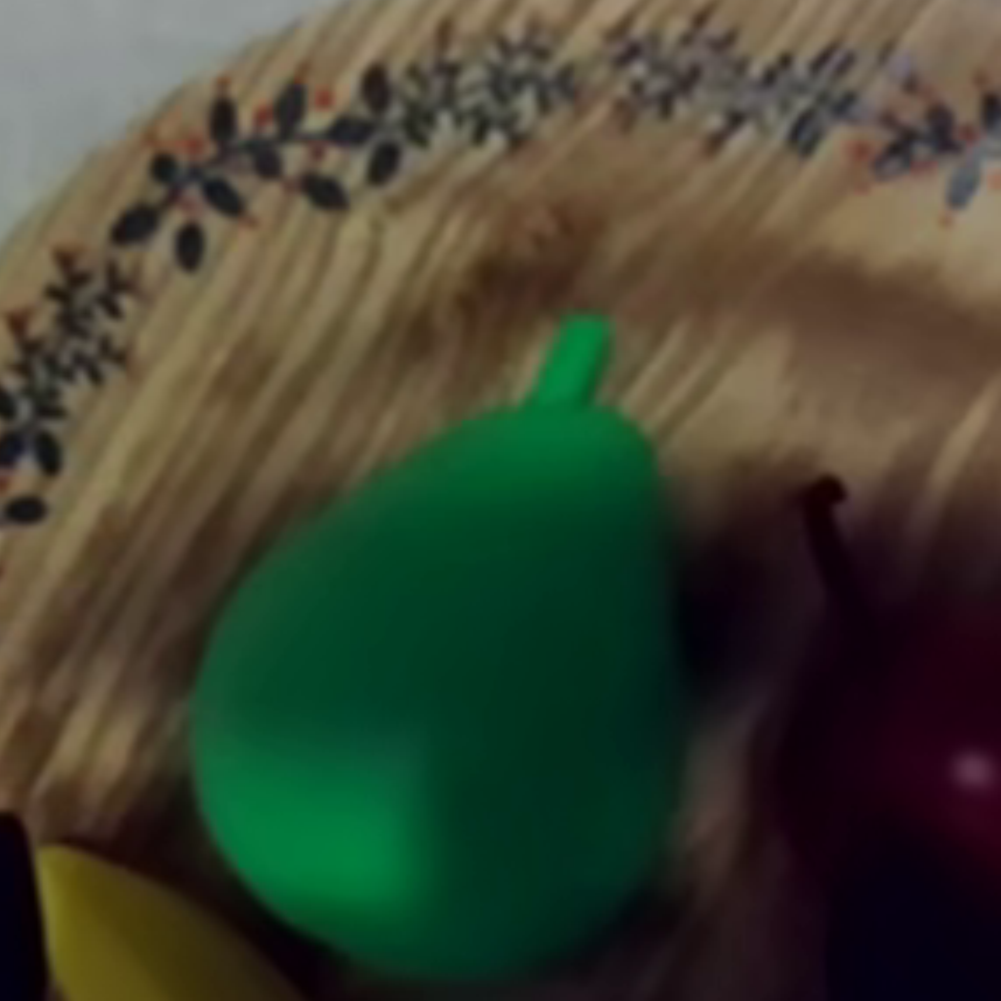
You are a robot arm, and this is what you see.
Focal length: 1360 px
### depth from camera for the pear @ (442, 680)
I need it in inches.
Its depth is about 6.4 inches.

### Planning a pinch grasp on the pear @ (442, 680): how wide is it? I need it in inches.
About 2.8 inches across.

